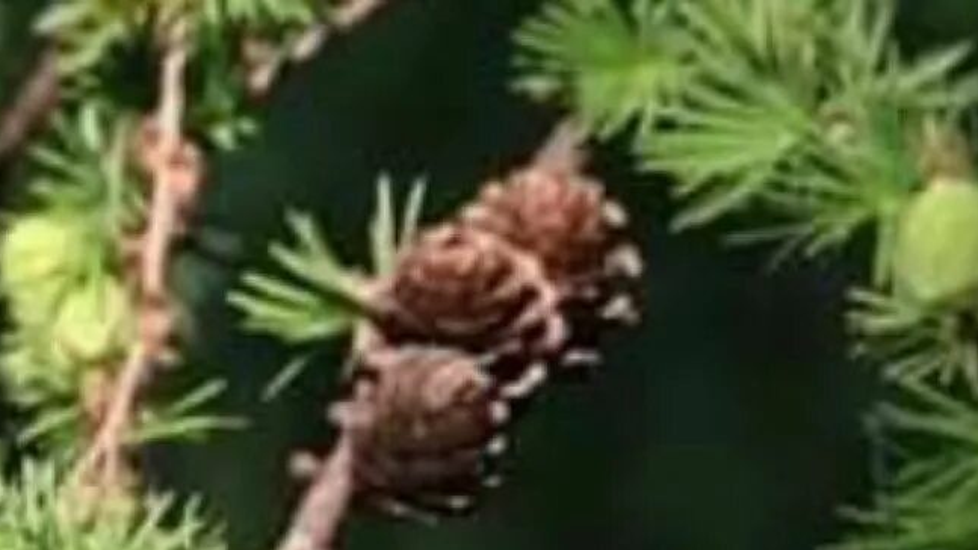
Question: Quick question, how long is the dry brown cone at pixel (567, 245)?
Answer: I'd say 0.02 metres.

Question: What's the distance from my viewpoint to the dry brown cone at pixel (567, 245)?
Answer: Looks like 1.20 metres.

